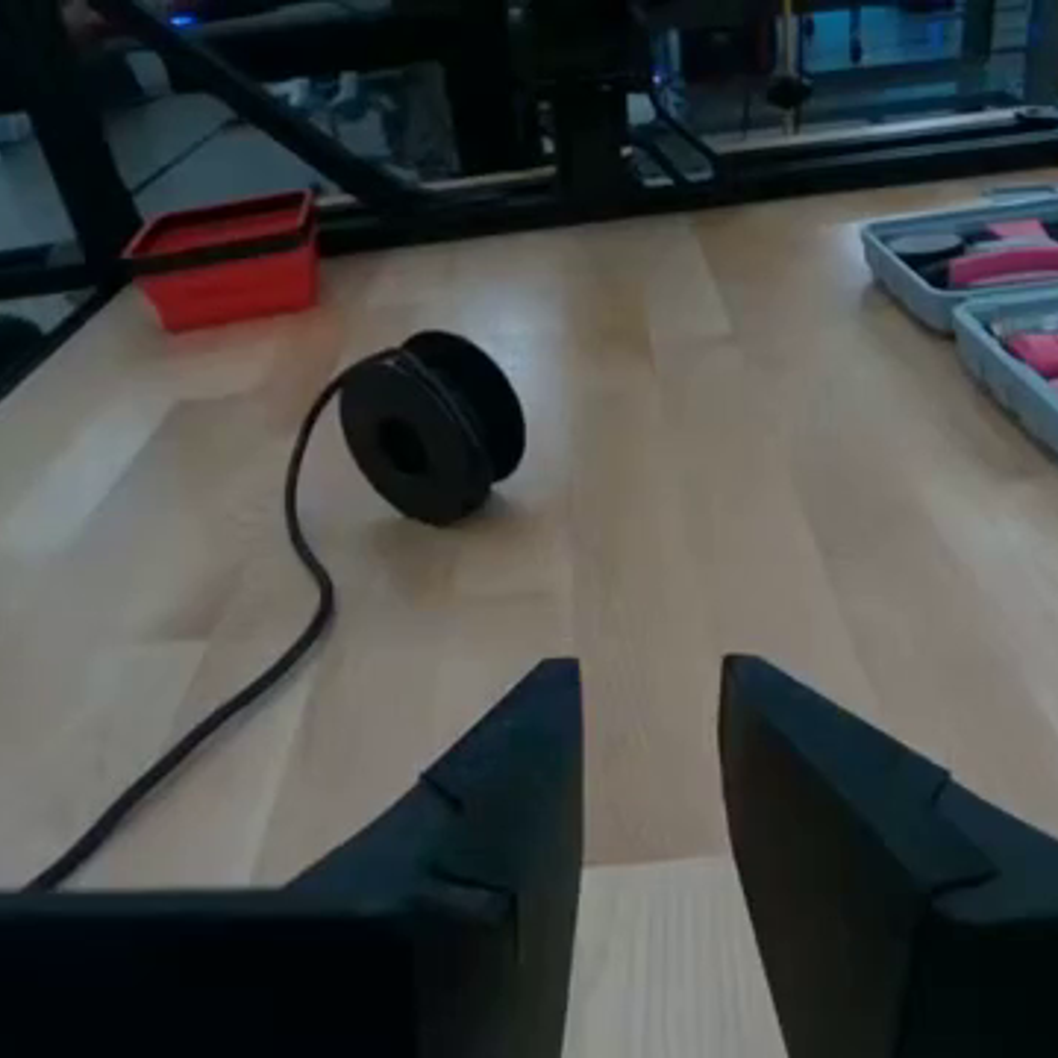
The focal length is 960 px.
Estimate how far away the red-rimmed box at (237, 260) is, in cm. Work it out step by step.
True size: about 11.0 cm
Opposite edges: (137, 279), (314, 247)
Size in pixels = sqrt((314 - 137)^2 + (279 - 247)^2) = 180 px
Distance from the camera = focal length * true size / size in pixels = 960 * 11.0 / 180 = 58.7 cm
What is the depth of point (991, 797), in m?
0.243
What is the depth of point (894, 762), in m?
0.077
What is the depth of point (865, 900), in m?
0.067
